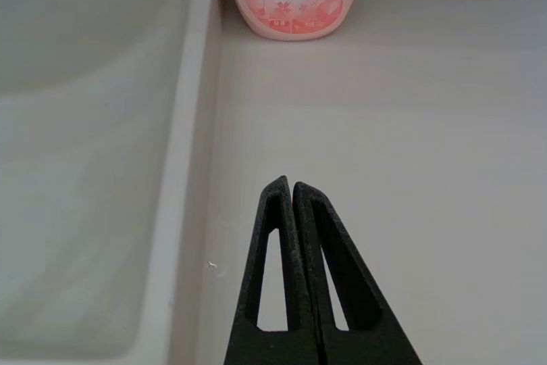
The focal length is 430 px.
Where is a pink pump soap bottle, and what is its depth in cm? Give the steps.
Location: (296, 1)
Endpoints: (238, 5), (351, 5)
Apparent size = 351 - 238 = 113 px
True size: about 9.5 cm
Distance from the camera = focal length * true size / apparent size = 430 * 9.5 / 113 = 36.2 cm
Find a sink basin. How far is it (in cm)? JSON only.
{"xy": [16, 267], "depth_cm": 33.0}
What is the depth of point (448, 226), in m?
0.294
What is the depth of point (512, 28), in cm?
39.6
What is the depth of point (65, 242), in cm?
33.0
